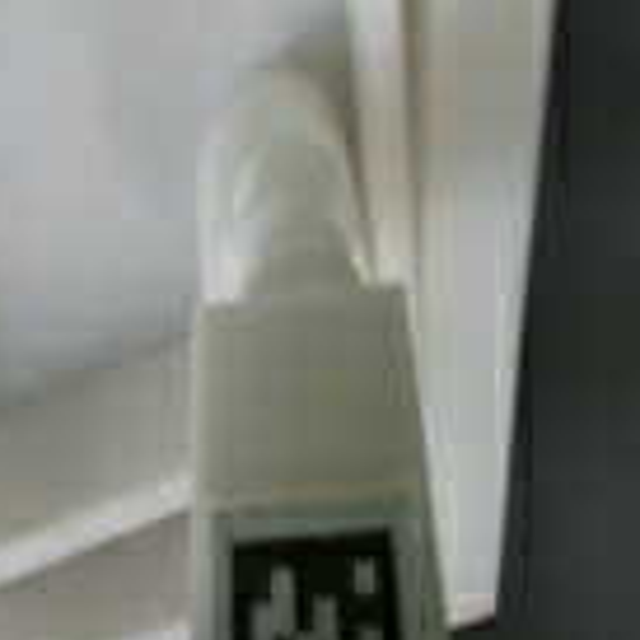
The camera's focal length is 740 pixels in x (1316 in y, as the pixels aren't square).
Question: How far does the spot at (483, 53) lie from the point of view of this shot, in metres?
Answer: 0.133 m

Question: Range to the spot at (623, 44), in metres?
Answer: 0.170 m

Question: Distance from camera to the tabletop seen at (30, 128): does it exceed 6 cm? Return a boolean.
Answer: true

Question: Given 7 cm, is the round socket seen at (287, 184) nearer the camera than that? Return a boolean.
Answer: false

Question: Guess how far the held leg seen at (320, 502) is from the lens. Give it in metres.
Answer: 0.089 m

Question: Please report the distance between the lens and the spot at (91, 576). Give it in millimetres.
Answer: 177 mm

